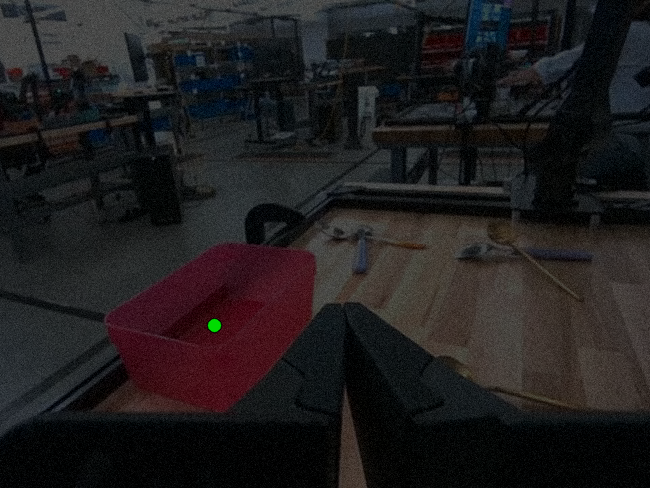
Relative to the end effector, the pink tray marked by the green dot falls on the left.
